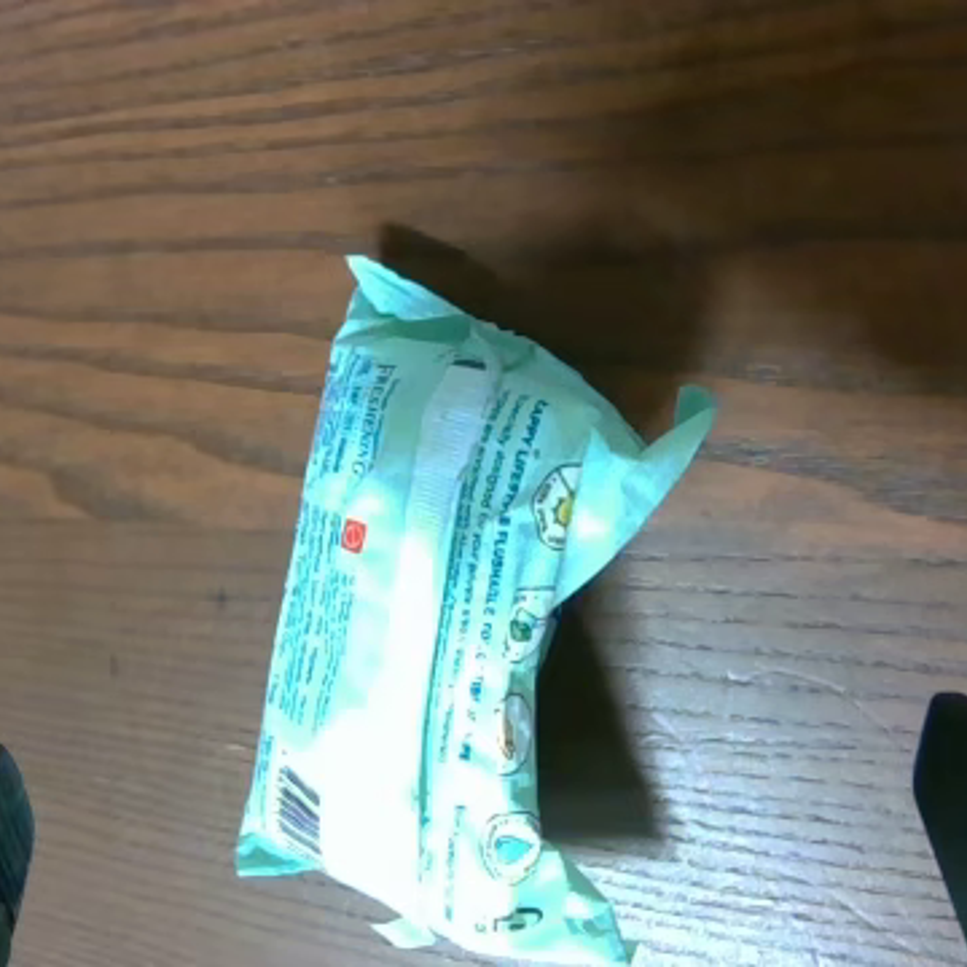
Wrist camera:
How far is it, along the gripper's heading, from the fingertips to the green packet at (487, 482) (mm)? Looking down the gripper's axis, the fingertips are behind the green packet at (487, 482) by 45 mm.
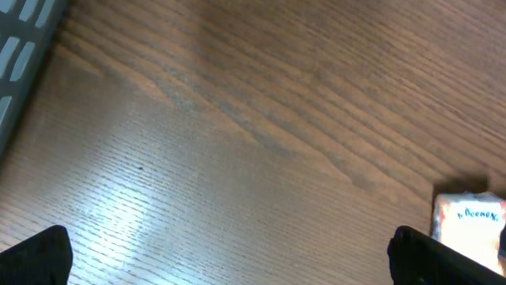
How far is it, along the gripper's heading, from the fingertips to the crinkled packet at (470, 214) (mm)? Looking down the gripper's axis, the fingertips are behind the crinkled packet at (470, 214) by 136 mm.
